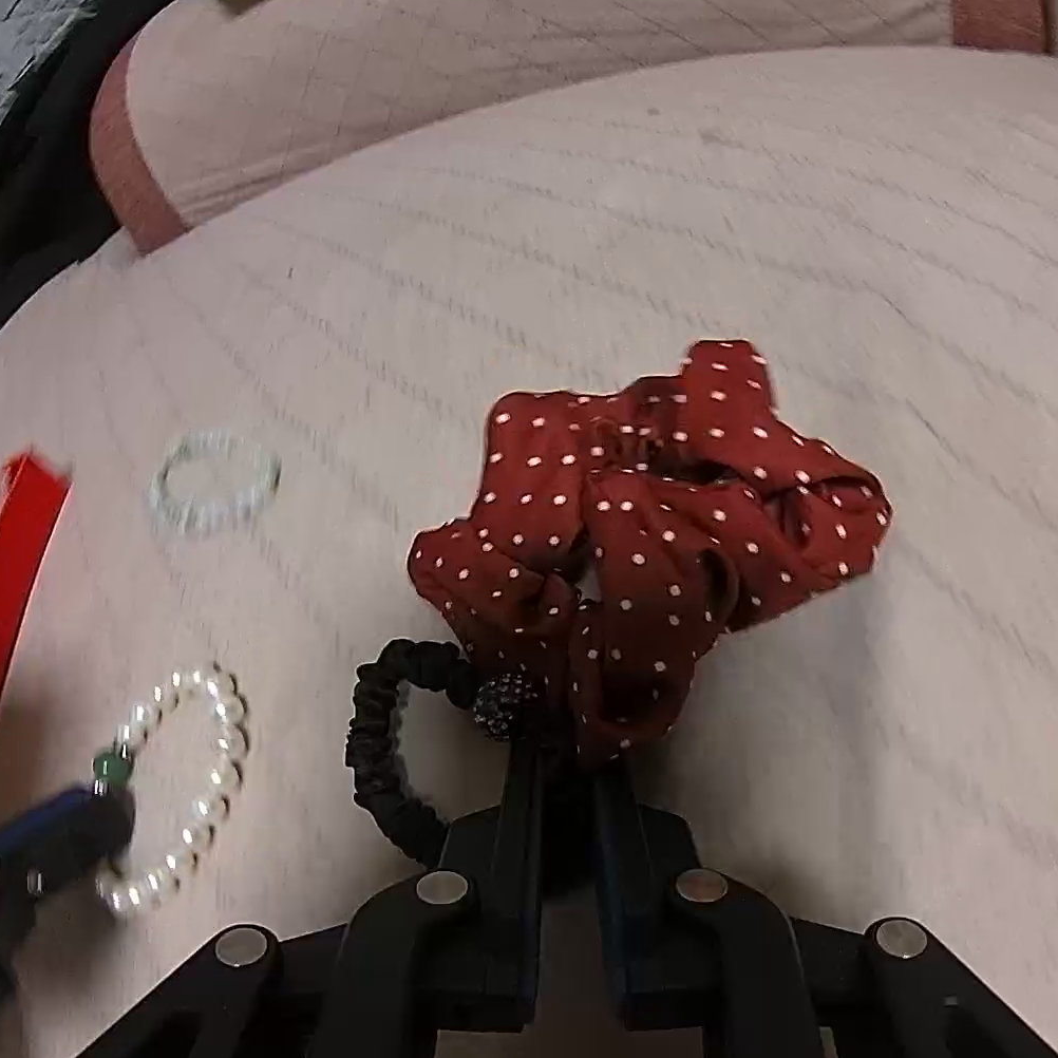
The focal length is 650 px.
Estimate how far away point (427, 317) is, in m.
0.211
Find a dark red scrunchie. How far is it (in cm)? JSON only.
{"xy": [705, 517], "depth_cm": 10.6}
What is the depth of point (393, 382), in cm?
19.9
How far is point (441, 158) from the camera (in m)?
0.289
